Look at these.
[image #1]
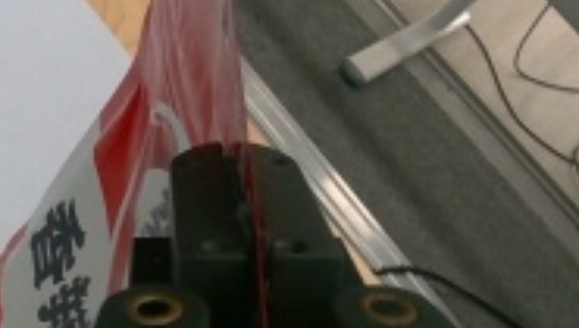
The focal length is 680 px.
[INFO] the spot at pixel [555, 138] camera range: 1.87 metres
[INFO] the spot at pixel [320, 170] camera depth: 1.39 metres
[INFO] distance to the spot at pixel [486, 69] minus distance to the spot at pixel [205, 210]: 1.77 metres
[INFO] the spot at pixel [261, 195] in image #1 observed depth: 0.09 metres
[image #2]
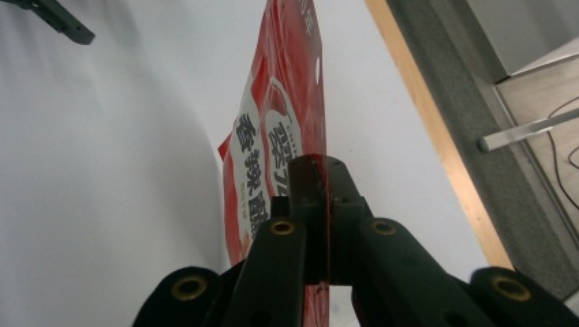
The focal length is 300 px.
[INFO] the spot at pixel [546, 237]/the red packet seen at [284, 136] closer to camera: the red packet seen at [284, 136]
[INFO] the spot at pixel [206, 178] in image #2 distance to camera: 0.31 metres
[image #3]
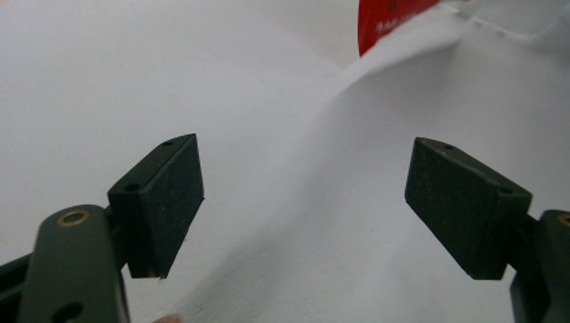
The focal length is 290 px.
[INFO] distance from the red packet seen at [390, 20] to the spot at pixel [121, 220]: 0.22 metres
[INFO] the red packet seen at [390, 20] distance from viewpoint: 0.22 metres
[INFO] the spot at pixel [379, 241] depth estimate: 0.15 metres
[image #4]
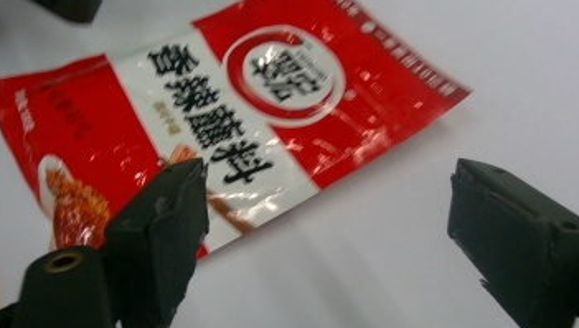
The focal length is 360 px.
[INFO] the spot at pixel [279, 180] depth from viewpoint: 0.18 metres
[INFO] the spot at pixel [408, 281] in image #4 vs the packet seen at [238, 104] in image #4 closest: the spot at pixel [408, 281] in image #4
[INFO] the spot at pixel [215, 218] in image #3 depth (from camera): 0.15 metres
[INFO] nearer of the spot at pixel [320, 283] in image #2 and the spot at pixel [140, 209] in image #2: the spot at pixel [320, 283] in image #2
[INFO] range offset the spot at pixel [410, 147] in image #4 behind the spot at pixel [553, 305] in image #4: 0.14 metres
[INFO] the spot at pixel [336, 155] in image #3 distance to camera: 0.18 metres
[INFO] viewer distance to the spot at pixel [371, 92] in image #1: 1.58 metres
